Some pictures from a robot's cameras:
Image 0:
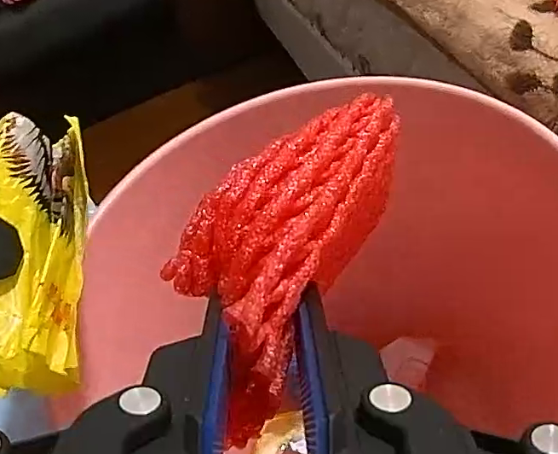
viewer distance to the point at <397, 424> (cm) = 7
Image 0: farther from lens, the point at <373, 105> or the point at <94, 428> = point at <373, 105>
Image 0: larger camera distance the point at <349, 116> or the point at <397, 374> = point at <397, 374>
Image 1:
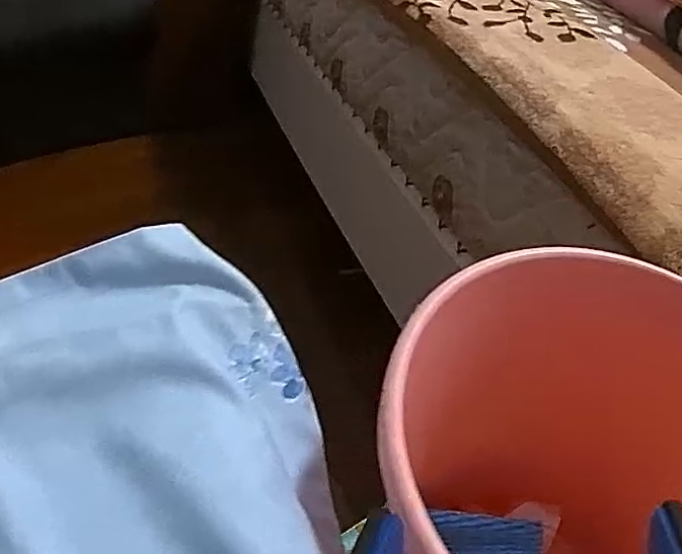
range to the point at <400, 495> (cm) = 18
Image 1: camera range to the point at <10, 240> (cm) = 101
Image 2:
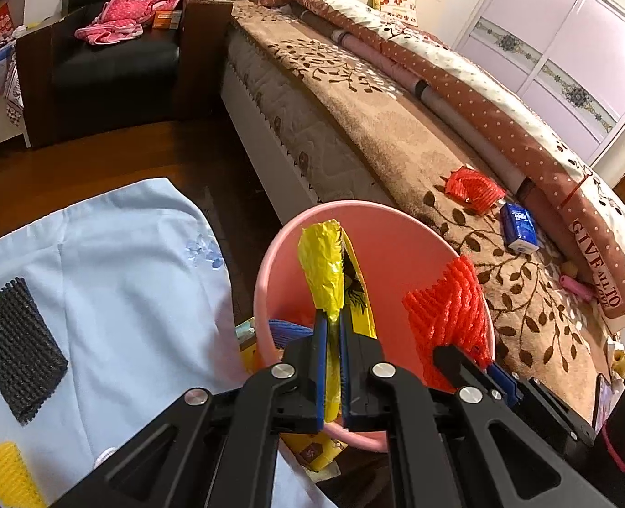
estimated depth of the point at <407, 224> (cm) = 27
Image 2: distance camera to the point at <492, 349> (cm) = 21
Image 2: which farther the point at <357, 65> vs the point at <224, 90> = point at <224, 90>
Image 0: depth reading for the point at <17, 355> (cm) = 12
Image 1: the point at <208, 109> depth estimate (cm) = 126
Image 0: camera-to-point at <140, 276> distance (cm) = 25
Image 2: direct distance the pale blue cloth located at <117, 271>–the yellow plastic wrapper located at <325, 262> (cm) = 17
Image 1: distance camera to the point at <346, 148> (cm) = 87
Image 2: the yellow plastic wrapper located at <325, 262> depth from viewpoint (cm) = 12
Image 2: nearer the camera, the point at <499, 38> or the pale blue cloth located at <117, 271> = pale blue cloth located at <117, 271>
